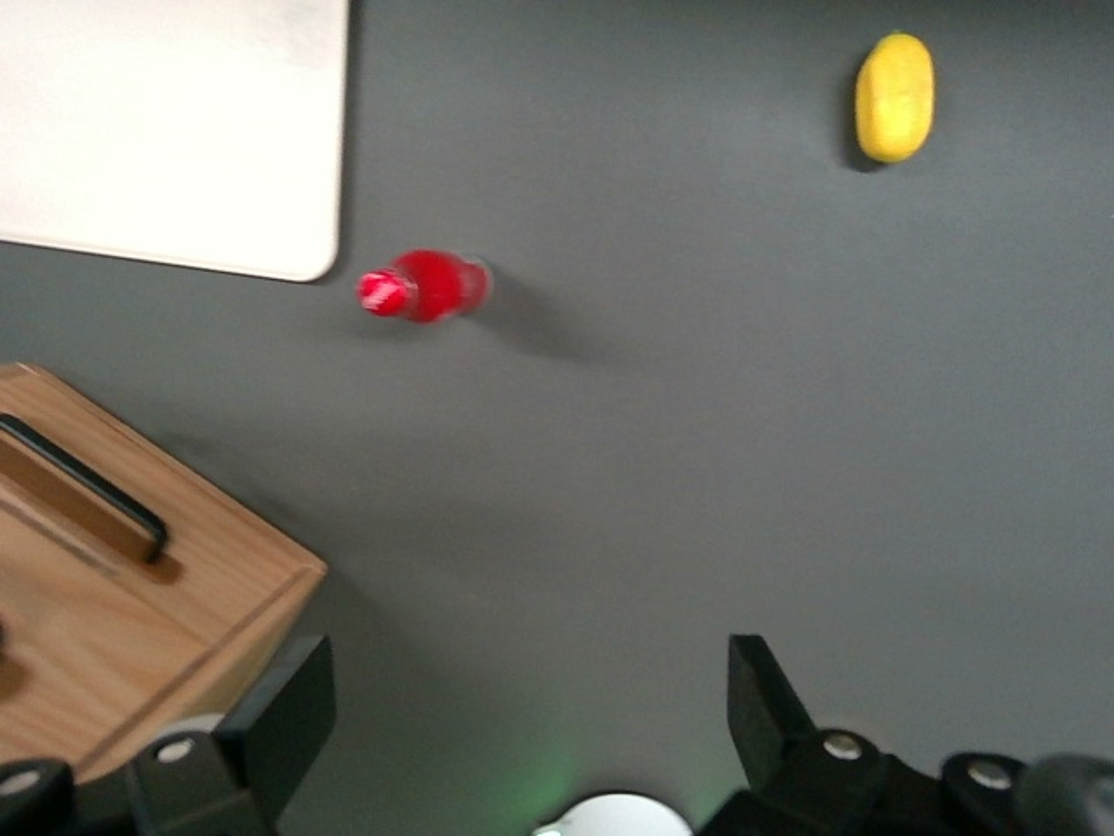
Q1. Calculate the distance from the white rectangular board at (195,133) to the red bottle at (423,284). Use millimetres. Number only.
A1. 294

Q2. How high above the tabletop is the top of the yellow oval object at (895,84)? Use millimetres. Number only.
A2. 48

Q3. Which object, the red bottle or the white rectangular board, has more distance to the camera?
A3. white rectangular board

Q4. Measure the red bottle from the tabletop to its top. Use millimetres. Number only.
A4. 179

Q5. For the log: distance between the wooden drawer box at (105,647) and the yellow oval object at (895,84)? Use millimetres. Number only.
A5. 654

